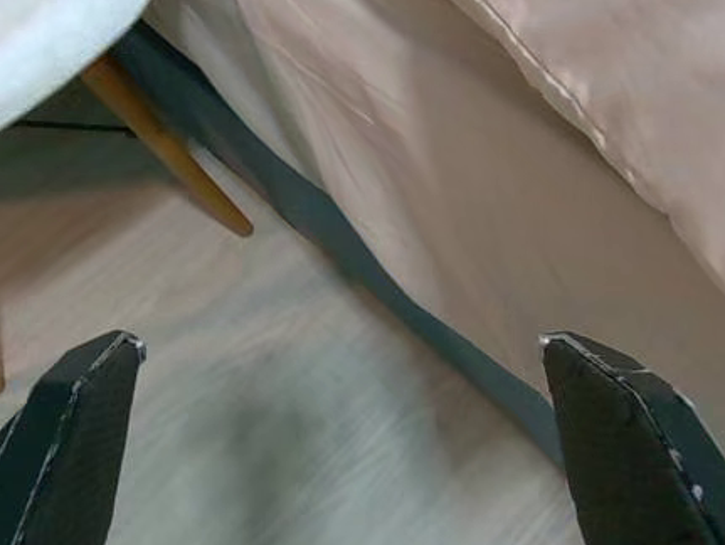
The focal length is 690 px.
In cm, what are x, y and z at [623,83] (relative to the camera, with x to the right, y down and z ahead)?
(8.2, -6.0, 22.3)

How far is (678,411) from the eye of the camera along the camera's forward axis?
8.6cm

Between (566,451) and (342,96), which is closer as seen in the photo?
(566,451)

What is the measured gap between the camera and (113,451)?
95 millimetres

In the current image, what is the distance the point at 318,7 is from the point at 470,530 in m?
0.500

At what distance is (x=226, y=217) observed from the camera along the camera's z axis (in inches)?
30.64

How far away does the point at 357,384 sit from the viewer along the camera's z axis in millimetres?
739

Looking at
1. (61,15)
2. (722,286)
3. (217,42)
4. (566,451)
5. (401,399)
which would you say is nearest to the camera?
(566,451)

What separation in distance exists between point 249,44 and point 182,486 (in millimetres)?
448

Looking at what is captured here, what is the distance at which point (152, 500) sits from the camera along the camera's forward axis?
699 mm

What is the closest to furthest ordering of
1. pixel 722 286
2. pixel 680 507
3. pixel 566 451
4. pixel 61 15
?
pixel 680 507
pixel 566 451
pixel 722 286
pixel 61 15

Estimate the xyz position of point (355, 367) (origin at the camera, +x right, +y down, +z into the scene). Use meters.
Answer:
(-0.009, 0.103, 0.746)

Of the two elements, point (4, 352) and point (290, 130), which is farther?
point (4, 352)

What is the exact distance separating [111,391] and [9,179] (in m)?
0.880

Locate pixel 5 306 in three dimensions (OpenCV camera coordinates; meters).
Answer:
(-0.429, 0.042, 0.787)

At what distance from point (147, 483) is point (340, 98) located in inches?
18.01

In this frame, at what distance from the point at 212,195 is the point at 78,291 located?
0.219m

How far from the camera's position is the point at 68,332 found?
77.4 centimetres

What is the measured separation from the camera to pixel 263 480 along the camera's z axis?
700 millimetres

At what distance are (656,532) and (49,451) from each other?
0.069 metres

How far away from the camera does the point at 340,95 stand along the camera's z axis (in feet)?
1.626

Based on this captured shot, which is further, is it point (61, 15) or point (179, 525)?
point (179, 525)

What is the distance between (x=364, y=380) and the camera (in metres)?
0.739
